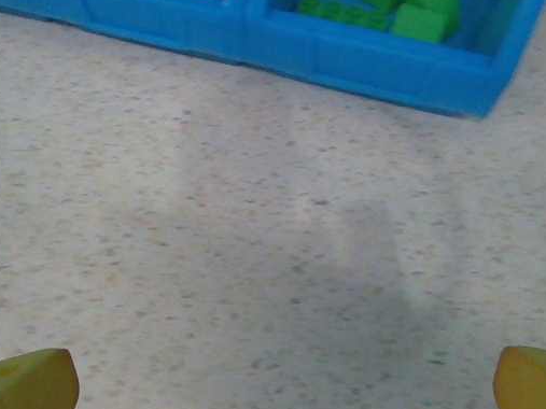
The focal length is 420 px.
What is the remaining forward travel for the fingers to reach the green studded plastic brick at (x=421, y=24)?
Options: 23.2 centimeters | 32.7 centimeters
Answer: 23.2 centimeters
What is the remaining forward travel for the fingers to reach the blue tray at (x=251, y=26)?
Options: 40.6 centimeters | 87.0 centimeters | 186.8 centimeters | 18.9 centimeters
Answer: 18.9 centimeters
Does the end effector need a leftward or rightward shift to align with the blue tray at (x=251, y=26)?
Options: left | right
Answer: left
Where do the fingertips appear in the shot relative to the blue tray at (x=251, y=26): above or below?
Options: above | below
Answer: below
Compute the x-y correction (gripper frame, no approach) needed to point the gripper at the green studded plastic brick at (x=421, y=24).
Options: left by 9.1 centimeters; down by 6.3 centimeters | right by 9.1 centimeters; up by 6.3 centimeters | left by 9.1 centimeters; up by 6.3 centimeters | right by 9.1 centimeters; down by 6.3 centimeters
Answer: right by 9.1 centimeters; up by 6.3 centimeters
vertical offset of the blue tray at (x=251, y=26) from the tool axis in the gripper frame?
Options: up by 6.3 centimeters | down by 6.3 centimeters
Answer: up by 6.3 centimeters
